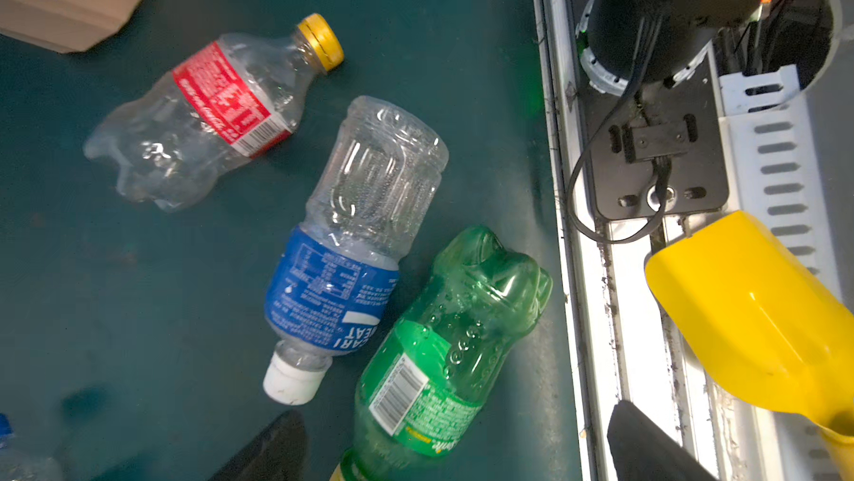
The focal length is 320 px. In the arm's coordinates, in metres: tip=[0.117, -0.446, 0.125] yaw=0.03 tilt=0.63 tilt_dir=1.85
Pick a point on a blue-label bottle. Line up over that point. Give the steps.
Blue-label bottle: pixel (341, 269)
Where the gripper would land: (472, 364)
Gap right in the image ≈ -0.064 m
Gap up in the image ≈ 0.041 m
Image right, in the arm's axes = (cos(yaw), sin(yaw)) = (cos(0.03), sin(0.03)) = (1.000, 0.030)
Image up, in the arm's axes = (-sin(yaw), cos(yaw)) = (-0.030, 1.000)
Move = gap right × image right + gap up × image up = -0.064 × (1.000, 0.030) + 0.041 × (-0.030, 1.000) = (-0.065, 0.039) m
Goal = tip + move = (0.117, -0.446) + (-0.065, 0.039) = (0.052, -0.407) m
Length of the move = √((-0.065)² + 0.039²) = 0.076 m
Already lined up (within 0.02 m)? 0.076 ≥ 0.02, so no
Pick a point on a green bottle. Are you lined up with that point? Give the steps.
Green bottle: pixel (446, 343)
Where the gripper would land: (472, 364)
Gap right in the image ≈ -0.012 m
Gap up in the image ≈ 0.008 m
Image right, in the arm's axes = (cos(yaw), sin(yaw)) = (cos(0.03), sin(0.03)) = (1.000, 0.030)
Image up, in the arm's axes = (-sin(yaw), cos(yaw)) = (-0.030, 1.000)
Move = gap right × image right + gap up × image up = -0.012 × (1.000, 0.030) + 0.008 × (-0.030, 1.000) = (-0.012, 0.008) m
Goal = tip + move = (0.117, -0.446) + (-0.012, 0.008) = (0.105, -0.438) m
Length of the move = √((-0.012)² + 0.008²) = 0.014 m
Lined up (within 0.02 m)? 0.014 < 0.02, so yes
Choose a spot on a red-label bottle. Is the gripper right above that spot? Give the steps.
Red-label bottle: pixel (218, 116)
Where the gripper would land: (472, 364)
Gap right in the image ≈ -0.148 m
Gap up in the image ≈ 0.127 m
Image right, in the arm's axes = (cos(yaw), sin(yaw)) = (cos(0.03), sin(0.03)) = (1.000, 0.030)
Image up, in the arm's axes = (-sin(yaw), cos(yaw)) = (-0.030, 1.000)
Move = gap right × image right + gap up × image up = -0.148 × (1.000, 0.030) + 0.127 × (-0.030, 1.000) = (-0.152, 0.123) m
Goal = tip + move = (0.117, -0.446) + (-0.152, 0.123) = (-0.035, -0.323) m
Length of the move = √((-0.152)² + 0.123²) = 0.196 m
Lined up (within 0.02 m)? 0.196 ≥ 0.02, so no
